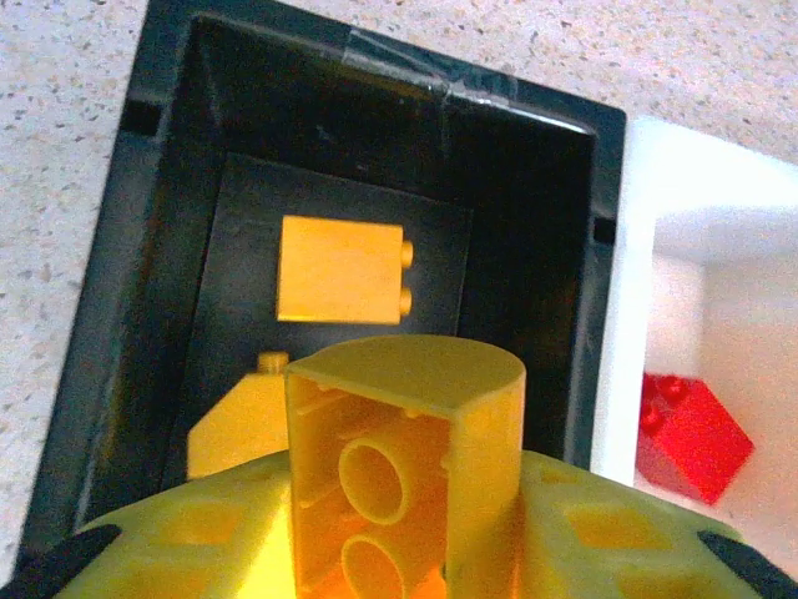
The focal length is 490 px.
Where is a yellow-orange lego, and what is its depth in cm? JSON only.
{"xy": [342, 267], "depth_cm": 15.2}
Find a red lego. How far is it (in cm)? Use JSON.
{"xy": [693, 448], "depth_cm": 18.1}
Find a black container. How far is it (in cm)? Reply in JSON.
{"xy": [269, 111], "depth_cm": 14.0}
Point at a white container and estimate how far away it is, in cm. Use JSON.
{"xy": [702, 306], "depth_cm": 22.7}
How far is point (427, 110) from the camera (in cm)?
12.7
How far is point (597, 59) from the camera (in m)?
0.225
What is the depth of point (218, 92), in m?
0.133
